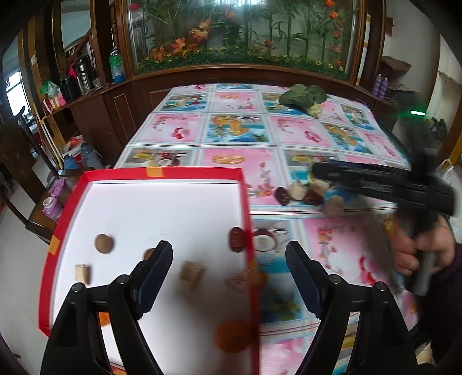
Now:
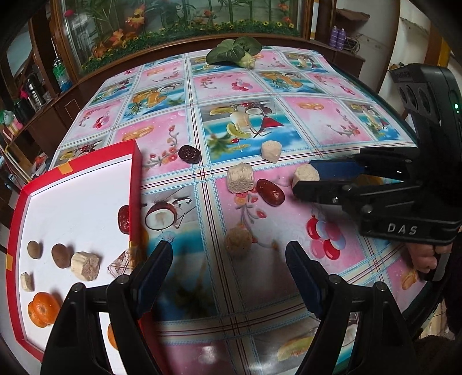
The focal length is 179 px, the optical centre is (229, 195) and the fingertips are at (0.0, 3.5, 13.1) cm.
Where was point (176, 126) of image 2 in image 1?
[266, 164]
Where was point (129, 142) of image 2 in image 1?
[234, 169]
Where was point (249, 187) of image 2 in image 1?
[326, 229]
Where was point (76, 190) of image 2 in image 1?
[165, 196]
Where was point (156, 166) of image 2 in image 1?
[253, 197]
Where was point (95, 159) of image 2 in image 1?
[193, 173]
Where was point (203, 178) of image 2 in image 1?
[295, 216]
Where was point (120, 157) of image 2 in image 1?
[222, 179]
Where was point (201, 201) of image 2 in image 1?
[294, 234]
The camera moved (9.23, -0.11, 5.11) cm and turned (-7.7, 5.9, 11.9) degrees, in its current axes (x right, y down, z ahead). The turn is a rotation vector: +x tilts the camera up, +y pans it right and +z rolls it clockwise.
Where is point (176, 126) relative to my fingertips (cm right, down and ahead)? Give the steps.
Same point in image 1: (266, 164)
Lens distortion: too large to triangulate
Depth by eye ≈ 23.5 cm
Right of the camera ≈ -7.5 cm
Down from the camera ≈ -9.8 cm
Offset = (right, down, depth) − fingertips = (-7.5, -9.8, 23.5) − (0.0, 3.5, 13.1) = (-7.5, -13.3, 10.4) cm
Between the fingers? no
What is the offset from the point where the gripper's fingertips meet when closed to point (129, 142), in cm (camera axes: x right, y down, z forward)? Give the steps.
Same point in image 1: (234, 169)
Lens distortion: too large to triangulate
Depth by eye ≈ 17.9 cm
Right of the camera ≈ -11.7 cm
Down from the camera ≈ -6.2 cm
Offset = (right, down, depth) − fingertips = (-11.7, -6.2, 17.9) − (0.0, 3.5, 13.1) = (-11.7, -9.7, 4.8) cm
Between the fingers? no
